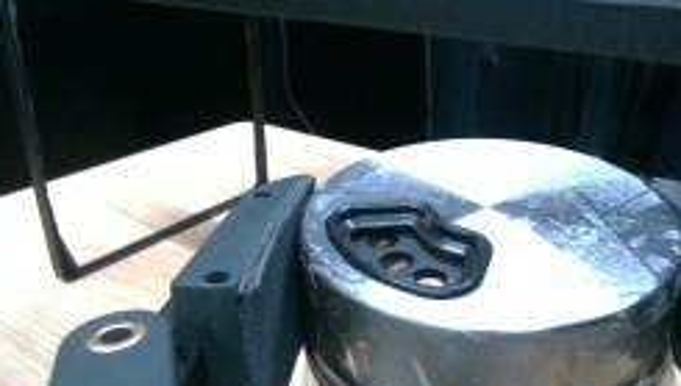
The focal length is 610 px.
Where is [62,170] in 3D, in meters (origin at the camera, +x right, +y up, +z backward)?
(-0.593, 0.050, -1.401)

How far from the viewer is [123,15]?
54.89 inches

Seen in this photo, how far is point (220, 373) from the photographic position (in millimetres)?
70

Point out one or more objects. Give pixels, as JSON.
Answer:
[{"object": "glass shaker jar", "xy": [493, 304]}]

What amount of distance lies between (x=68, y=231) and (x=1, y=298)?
9.7 cm

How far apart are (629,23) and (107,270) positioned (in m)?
0.407

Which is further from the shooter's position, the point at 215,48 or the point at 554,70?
the point at 554,70

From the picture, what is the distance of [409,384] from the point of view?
0.205 feet

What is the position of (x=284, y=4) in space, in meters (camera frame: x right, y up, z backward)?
(-0.021, 0.074, -0.239)

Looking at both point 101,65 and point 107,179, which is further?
point 101,65

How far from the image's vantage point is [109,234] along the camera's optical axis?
0.518 meters

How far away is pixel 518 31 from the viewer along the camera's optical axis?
0.182 m

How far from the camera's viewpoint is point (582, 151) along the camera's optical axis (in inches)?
83.20

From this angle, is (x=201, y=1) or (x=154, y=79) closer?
(x=201, y=1)

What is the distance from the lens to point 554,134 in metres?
2.144

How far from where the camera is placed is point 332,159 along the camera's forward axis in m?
0.661

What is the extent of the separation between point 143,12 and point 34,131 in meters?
1.116

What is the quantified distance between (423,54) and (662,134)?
3.220ft
